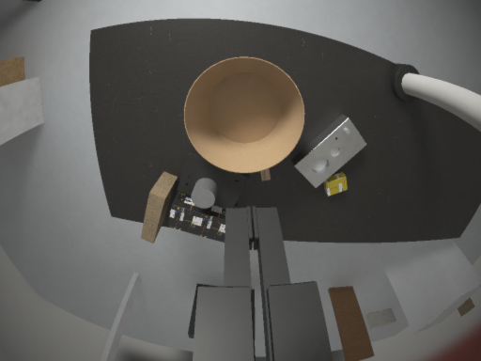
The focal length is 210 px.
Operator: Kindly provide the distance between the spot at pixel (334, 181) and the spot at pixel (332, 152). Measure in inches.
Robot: 3
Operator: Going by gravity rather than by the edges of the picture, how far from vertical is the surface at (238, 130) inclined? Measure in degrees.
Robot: 90
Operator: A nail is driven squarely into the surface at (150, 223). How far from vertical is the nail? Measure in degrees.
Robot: 0
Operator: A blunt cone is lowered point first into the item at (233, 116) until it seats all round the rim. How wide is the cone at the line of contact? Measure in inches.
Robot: 8
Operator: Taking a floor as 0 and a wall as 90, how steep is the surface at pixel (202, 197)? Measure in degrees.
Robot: 0
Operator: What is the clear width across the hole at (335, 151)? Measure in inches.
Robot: 1
